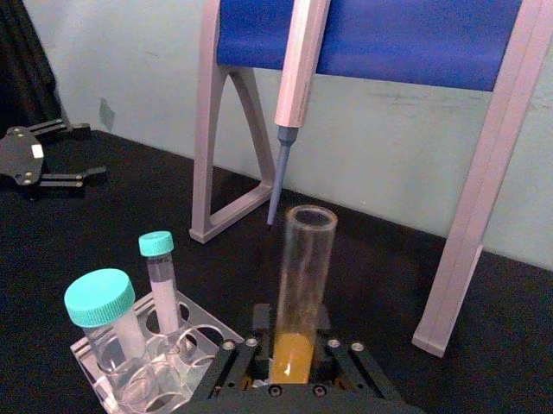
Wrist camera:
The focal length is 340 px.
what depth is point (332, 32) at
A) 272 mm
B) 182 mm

A

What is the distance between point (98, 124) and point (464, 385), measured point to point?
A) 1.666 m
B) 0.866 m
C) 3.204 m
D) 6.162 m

B

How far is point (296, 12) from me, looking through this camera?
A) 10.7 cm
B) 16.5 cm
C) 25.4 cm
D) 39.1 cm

C

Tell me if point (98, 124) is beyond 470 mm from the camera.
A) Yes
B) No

A

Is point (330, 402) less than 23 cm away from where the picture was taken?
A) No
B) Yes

B

